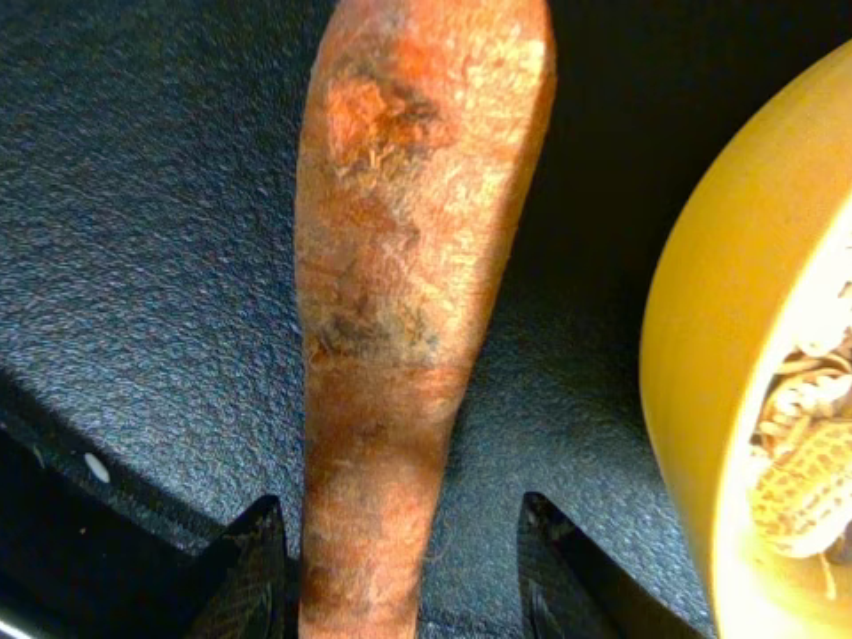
Operator: Along the approach direction, how far is the round black tray at x=68, y=212 past the fingertips? Roughly is fine. Tell me briefly.
Robot: Estimated 2 centimetres.
Operator: Need the left-right offset of the round black tray at x=68, y=212 wrt the fingertips. Roughly is fine. Tell me briefly.
Robot: Should be 5 centimetres to the left.
Operator: In the wrist cam view, is the round black tray at x=68, y=212 up or down from where the gripper points, and by how much? Roughly is fine. Tell me briefly.
Robot: 5 centimetres up relative to the gripper axis.
